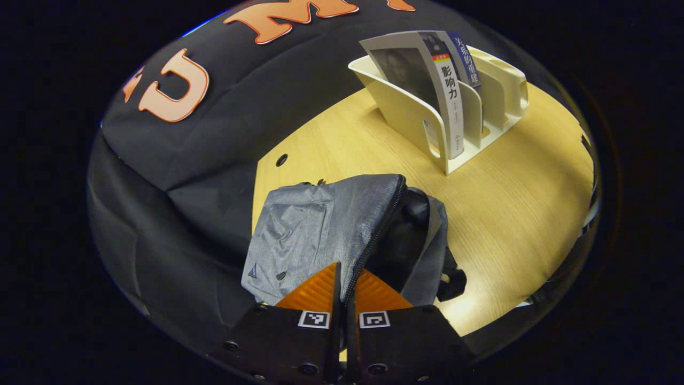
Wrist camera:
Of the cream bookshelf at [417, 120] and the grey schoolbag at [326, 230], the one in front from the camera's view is the cream bookshelf.
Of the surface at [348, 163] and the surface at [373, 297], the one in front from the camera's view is the surface at [373, 297].
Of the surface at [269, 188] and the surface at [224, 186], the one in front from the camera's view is the surface at [269, 188].
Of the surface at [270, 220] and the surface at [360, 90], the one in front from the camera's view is the surface at [270, 220].
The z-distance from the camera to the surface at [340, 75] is 47.6 centimetres.
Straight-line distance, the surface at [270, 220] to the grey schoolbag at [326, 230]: 16.1 centimetres.
